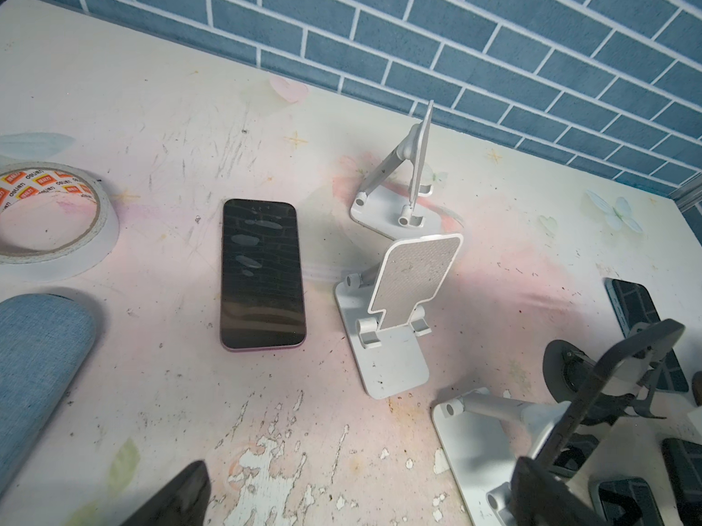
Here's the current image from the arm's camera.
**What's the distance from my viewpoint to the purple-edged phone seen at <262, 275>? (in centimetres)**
The depth is 28.6 cm.

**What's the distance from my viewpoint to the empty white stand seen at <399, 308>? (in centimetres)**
The depth is 26.4 cm.

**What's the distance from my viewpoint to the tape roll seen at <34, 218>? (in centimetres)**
The depth is 25.7 cm.

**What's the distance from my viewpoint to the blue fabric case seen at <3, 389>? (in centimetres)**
The depth is 18.3 cm.

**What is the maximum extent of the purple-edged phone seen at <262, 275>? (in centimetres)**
It's 14.7 cm long.

